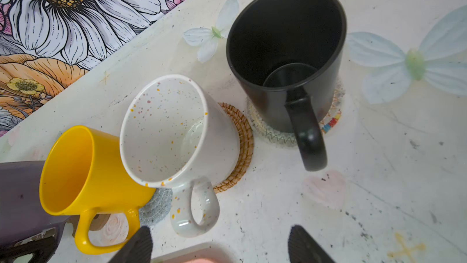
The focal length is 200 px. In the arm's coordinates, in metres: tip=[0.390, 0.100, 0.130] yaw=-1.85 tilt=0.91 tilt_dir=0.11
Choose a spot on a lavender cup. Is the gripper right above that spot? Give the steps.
Lavender cup: pixel (6, 200)
Spot straight below the gripper: (270, 218)
Offset right in the image ~ -0.248 m
Offset up in the image ~ 0.017 m
Image right, in the arm's axes = (cos(yaw), sin(yaw)) = (cos(-1.85), sin(-1.85)) = (-0.276, -0.961)
Image up, in the arm's axes = (-sin(yaw), cos(yaw)) = (0.961, -0.276)
Move = offset right * image right + offset up * image up = -0.248 * (-0.276, -0.961) + 0.017 * (0.961, -0.276) = (0.085, 0.234) m
Goal = tip + move = (0.390, 0.100) + (0.085, 0.234) = (0.475, 0.334) m
Length of the move = sqrt(0.085**2 + 0.234**2) = 0.249 m
Lined up (within 0.02 m)? 0.249 >= 0.02, so no
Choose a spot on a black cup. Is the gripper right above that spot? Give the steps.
Black cup: pixel (287, 55)
Spot straight below the gripper: (270, 218)
Offset right in the image ~ 0.038 m
Offset up in the image ~ 0.146 m
Image right, in the arm's axes = (cos(yaw), sin(yaw)) = (cos(-1.85), sin(-1.85)) = (-0.276, -0.961)
Image up, in the arm's axes = (-sin(yaw), cos(yaw)) = (0.961, -0.276)
Move = offset right * image right + offset up * image up = 0.038 * (-0.276, -0.961) + 0.146 * (0.961, -0.276) = (0.130, -0.077) m
Goal = tip + move = (0.390, 0.100) + (0.130, -0.077) = (0.520, 0.023) m
Length of the move = sqrt(0.130**2 + (-0.077)**2) = 0.151 m
Lined up (within 0.02 m)? 0.151 >= 0.02, so no
